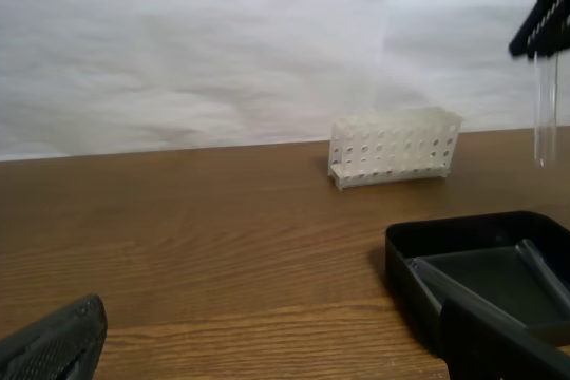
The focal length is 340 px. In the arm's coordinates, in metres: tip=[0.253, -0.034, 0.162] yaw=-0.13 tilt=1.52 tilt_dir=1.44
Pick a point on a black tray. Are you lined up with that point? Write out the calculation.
Black tray: pixel (483, 236)
Where the gripper would land if lowered vertically: below the picture
Gap right in the picture ≈ 0.215 m
Gap up in the picture ≈ 0.243 m
Picture right, in the arm's axes = (cos(yaw), sin(yaw)) = (cos(-0.13), sin(-0.13)) = (0.992, -0.130)
Picture up, in the arm's axes = (-sin(yaw), cos(yaw)) = (0.130, 0.992)
Move = gap right × picture right + gap up × picture up = 0.215 × (0.992, -0.130) + 0.243 × (0.130, 0.992) = (0.245, 0.213) m
New position = tip + move = (0.253, -0.034) + (0.245, 0.213) = (0.498, 0.179) m
Distance to move = √(0.245² + 0.213²) = 0.325 m
Lined up (within 0.02 m)? 0.325 ≥ 0.02, so no
